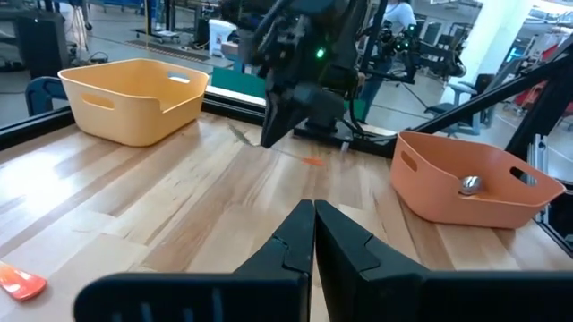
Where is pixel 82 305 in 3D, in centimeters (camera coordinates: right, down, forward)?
(-2.5, 1.8, 3.5)

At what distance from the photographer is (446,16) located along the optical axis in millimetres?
3723

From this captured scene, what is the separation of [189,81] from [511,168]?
0.565 meters

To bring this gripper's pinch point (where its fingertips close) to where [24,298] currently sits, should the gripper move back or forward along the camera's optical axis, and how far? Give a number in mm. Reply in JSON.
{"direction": "forward", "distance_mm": 89}

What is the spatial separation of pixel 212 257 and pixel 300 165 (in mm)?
228

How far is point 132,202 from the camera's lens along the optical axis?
1.013 feet

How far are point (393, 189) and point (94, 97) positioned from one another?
444 mm

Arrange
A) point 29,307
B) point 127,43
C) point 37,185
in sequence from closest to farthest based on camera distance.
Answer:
point 29,307 < point 37,185 < point 127,43

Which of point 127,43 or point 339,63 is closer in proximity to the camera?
point 339,63

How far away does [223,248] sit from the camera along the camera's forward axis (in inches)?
10.97

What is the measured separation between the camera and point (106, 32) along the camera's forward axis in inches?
184.55

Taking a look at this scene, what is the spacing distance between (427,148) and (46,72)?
3542 mm

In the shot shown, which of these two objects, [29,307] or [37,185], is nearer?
[29,307]

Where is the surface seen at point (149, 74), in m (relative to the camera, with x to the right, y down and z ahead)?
(-0.253, -0.161, 0.523)

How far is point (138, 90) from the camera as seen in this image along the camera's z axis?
0.523 meters

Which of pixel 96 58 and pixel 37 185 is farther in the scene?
pixel 96 58

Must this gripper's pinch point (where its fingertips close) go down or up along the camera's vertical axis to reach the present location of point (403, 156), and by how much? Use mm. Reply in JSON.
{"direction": "up", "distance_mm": 30}

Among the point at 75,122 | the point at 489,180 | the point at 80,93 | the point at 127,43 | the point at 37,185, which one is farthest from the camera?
the point at 127,43

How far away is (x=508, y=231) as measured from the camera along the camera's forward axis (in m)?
0.409

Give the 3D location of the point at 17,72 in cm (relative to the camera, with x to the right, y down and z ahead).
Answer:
(-264.0, -89.2, 279.8)

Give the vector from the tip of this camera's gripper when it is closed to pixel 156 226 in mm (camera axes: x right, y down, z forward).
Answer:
(-140, 43, 175)

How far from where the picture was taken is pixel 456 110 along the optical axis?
504mm

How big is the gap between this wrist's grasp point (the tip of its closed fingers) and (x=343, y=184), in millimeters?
332

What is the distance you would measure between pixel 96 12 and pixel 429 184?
6680 millimetres

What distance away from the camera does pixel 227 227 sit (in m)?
0.305

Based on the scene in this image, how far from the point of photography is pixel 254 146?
489 millimetres

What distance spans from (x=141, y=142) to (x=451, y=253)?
426mm
